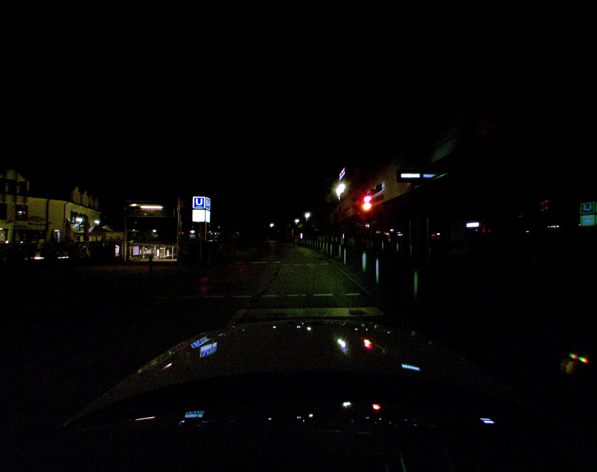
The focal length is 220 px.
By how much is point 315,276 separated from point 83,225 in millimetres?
41743

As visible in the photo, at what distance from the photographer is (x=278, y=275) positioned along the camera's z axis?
871cm

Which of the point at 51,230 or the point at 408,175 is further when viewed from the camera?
the point at 51,230

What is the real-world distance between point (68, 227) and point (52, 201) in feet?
20.8

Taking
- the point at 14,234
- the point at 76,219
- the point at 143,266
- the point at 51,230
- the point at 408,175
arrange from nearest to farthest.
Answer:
the point at 408,175 → the point at 143,266 → the point at 14,234 → the point at 51,230 → the point at 76,219

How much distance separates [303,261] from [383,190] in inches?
233

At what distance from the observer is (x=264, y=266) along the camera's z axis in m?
11.4

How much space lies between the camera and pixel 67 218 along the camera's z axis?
34.4 metres

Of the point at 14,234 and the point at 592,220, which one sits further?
the point at 14,234

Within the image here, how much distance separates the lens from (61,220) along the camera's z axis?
32885mm

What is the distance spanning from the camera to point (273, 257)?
1582cm

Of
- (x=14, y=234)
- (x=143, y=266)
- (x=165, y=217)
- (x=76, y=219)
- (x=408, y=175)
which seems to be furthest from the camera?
(x=76, y=219)

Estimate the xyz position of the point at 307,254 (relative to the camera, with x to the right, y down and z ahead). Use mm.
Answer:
(406, 1561, 17787)

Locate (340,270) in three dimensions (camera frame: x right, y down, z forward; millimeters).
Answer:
(1612, 1486, 9380)

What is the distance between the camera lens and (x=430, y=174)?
7.56m

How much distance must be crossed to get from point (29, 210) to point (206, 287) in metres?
41.6

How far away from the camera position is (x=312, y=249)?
23.5 metres

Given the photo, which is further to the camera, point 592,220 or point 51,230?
point 51,230

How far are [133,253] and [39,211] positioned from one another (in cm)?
3179

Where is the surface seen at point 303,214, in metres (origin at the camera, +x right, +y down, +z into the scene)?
(0.22, -5.19, 57.35)

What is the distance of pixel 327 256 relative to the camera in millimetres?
15111

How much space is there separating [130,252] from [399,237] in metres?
18.4

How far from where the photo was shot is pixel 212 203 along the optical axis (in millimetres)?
16738
